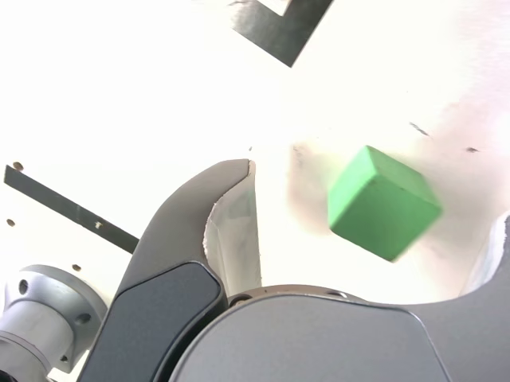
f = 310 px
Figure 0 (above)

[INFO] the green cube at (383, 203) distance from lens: 6 in.
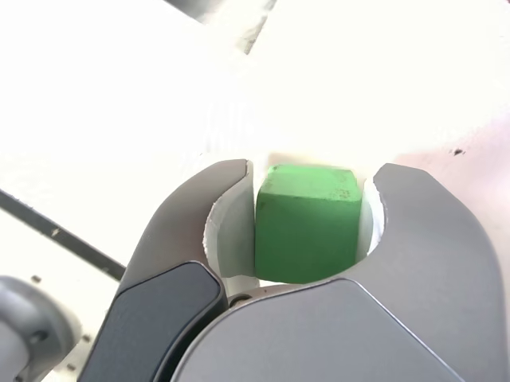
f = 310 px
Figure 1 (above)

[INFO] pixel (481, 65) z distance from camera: 5 in.
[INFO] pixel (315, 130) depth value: 6 in.
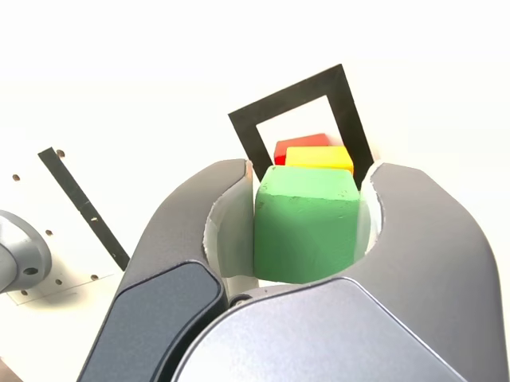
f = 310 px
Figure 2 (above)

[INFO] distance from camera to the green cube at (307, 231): 4 in.
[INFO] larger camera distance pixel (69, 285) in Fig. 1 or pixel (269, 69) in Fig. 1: Pixel (69, 285) in Fig. 1.
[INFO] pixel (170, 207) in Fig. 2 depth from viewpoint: 4 in.
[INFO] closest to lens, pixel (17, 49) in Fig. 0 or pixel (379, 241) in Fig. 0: Pixel (379, 241) in Fig. 0.
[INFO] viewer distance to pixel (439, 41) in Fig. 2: 9 in.
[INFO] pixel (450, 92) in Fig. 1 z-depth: 5 in.
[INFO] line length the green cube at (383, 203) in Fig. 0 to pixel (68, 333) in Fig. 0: 12 in.
